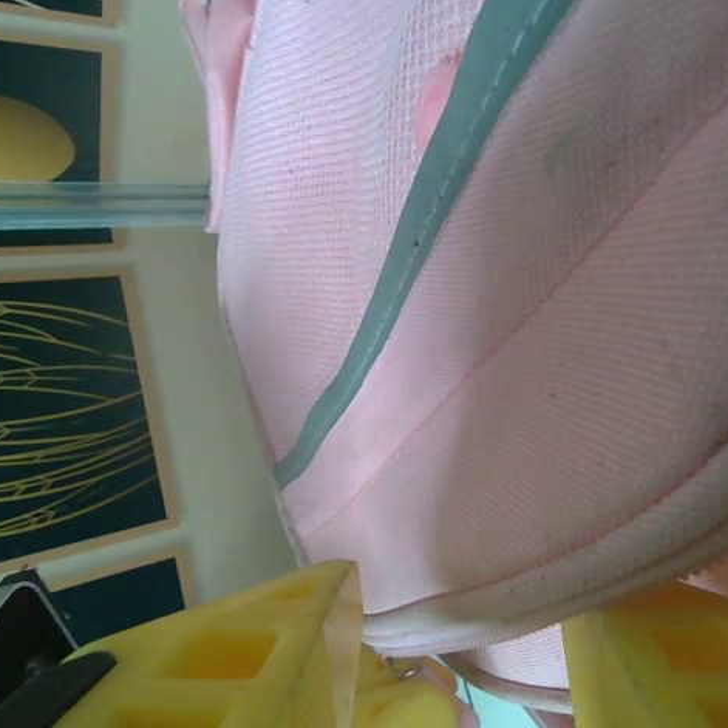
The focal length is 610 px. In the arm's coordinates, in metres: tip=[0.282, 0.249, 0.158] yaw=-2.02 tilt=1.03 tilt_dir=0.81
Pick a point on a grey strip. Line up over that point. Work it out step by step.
Grey strip: at (518, 20)
Going straight down, the gripper lands at: (492, 577)
Offset right in the picture ≈ 0.009 m
Offset up in the picture ≈ 0.079 m
Picture right, in the arm's axes = (cos(yaw), sin(yaw)) = (cos(-2.02), sin(-2.02)) = (-0.434, -0.901)
Picture up, in the arm's axes = (-sin(yaw), cos(yaw)) = (0.901, -0.434)
Move = offset right × picture right + offset up × picture up = 0.009 × (-0.434, -0.901) + 0.079 × (0.901, -0.434) = (0.067, -0.042) m
Goal = tip + move = (0.282, 0.249) + (0.067, -0.042) = (0.349, 0.207) m
Length of the move = √(0.067² + (-0.042)²) = 0.079 m
Already lined up (within 0.02 m)? 0.079 ≥ 0.02, so no
